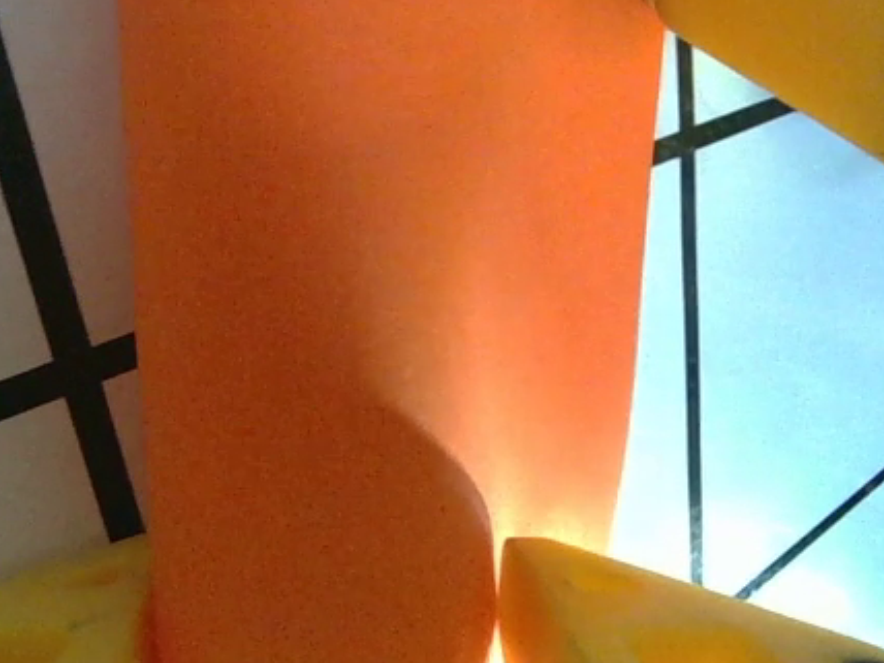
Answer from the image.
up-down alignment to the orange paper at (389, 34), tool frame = up by 5.7 centimetres
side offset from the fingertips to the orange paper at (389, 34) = right by 0.5 centimetres
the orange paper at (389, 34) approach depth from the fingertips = 2.0 centimetres
